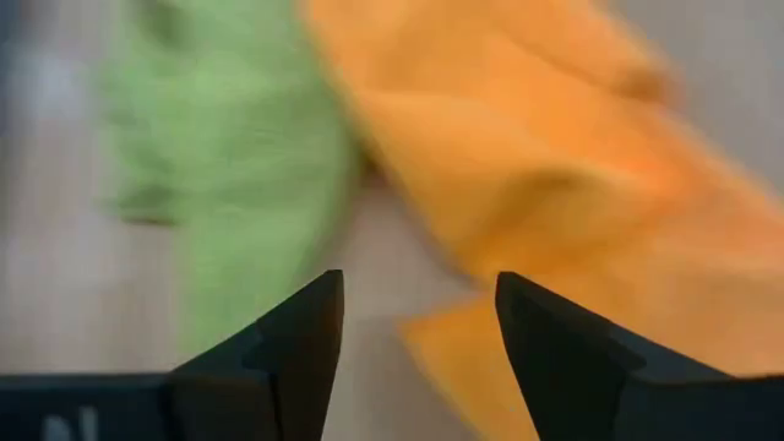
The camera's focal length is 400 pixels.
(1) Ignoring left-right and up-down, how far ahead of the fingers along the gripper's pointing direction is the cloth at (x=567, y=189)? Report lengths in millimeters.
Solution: 51 mm
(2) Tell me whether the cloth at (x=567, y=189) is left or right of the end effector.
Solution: right
